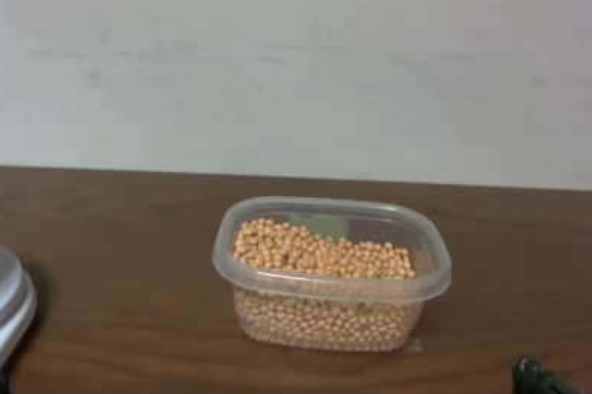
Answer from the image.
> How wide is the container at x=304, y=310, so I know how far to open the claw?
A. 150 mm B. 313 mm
A. 150 mm
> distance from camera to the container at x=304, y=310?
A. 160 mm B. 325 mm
B. 325 mm
